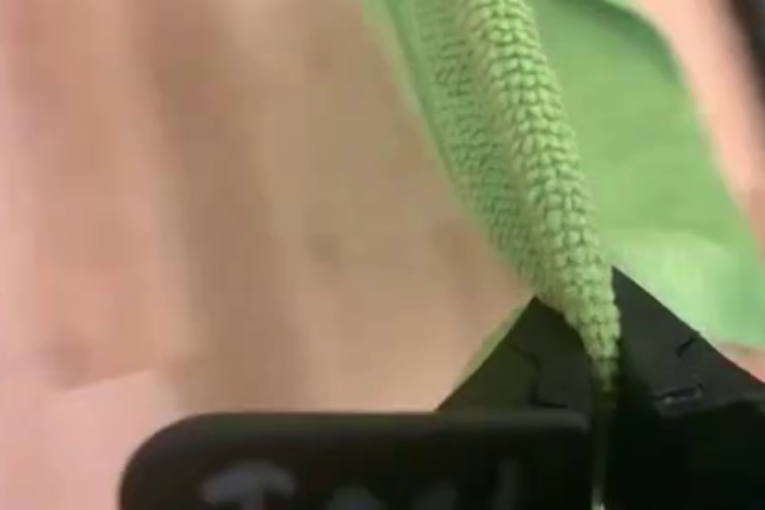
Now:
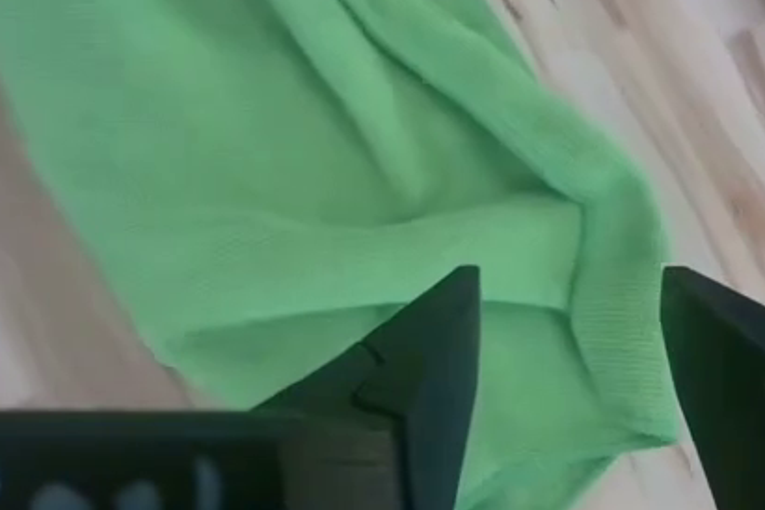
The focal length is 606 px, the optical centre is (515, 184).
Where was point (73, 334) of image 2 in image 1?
[227, 312]
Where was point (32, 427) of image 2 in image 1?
on the gripper
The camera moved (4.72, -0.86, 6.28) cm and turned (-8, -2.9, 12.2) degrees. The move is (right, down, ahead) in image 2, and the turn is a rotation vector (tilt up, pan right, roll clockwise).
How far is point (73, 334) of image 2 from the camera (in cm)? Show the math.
In image 1: (227, 312)
Lens distortion: small
Corrected for the turn = (227, 312) rotated by (8, 2.9, -12.2) degrees = (293, 276)
Shift in x = 293 - 73 = 220 px
Pixels from centre = 293 - 515 = -222 px
Depth = (focal length · move right - pixels from centre · move ahead) / shift = (606 · 4.72 - (-222) · 6.28) / 220 = (2860.32 - (-1394.16)) / 220 = 4254.48 / 220 = 19.3 cm
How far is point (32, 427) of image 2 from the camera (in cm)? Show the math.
In image 1: it moves with the camera, so can't triangulate
Depth ≈ 3.5 cm
